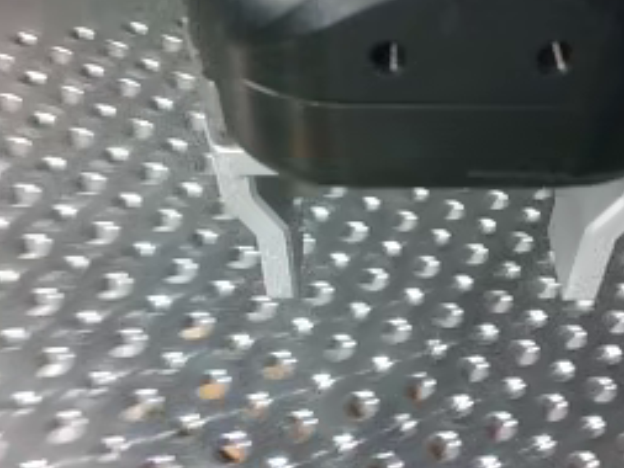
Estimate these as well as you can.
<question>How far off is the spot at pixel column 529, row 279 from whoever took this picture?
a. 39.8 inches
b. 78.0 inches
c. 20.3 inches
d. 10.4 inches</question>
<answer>d.</answer>
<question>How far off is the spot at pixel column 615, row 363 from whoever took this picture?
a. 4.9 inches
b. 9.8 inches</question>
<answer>b.</answer>
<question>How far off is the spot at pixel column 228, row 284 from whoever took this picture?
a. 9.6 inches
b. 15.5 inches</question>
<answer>a.</answer>
